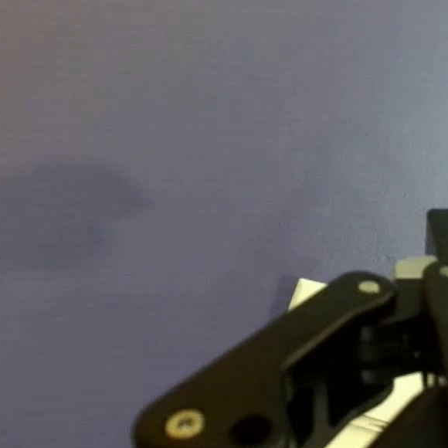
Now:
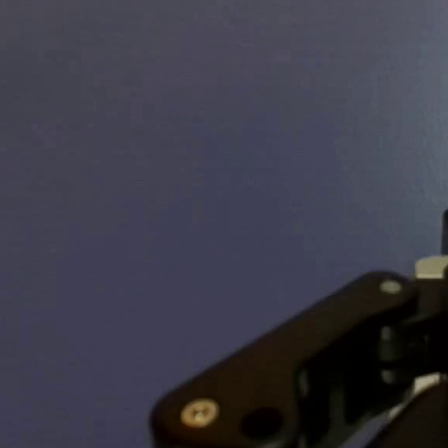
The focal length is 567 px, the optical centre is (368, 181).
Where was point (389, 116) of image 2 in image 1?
[267, 162]
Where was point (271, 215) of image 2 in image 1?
[166, 248]
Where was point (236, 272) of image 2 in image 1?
[135, 297]
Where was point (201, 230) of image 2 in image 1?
[104, 264]
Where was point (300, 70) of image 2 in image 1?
[194, 127]
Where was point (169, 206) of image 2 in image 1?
[76, 245]
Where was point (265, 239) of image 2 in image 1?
[160, 268]
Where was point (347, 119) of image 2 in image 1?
[232, 165]
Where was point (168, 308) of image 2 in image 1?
[74, 332]
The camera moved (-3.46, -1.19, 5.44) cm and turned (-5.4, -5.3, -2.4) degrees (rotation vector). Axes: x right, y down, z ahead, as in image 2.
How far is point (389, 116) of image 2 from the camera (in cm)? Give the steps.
Match in image 1: (267, 162)
Lens distortion: small
Corrected for the turn = (267, 162) rotated by (5.4, 5.3, 2.4) degrees = (322, 106)
Disparity in x = 322 - 389 = -67 px
Pixels from centre = 322 - 368 = -46 px
Depth = (focal length · move right - pixels from centre · move ahead) / disparity = (567 · (-3.46) - (-46) · 5.44) / (-67) = (-1961.82 - (-250.24)) / (-67) = -1711.58 / (-67) = 25.5 cm
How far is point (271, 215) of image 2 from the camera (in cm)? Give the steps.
Match in image 1: (166, 248)
Lens distortion: small
Corrected for the turn = (166, 248) rotated by (5.4, 5.3, 2.4) degrees = (223, 186)
Disparity in x = 223 - 271 = -48 px
Pixels from centre = 223 - 368 = -145 px
Depth = (focal length · move right - pixels from centre · move ahead) / disparity = (567 · (-3.46) - (-145) · 5.44) / (-48) = (-1961.82 - (-788.8)) / (-48) = -1173.02 / (-48) = 24.4 cm
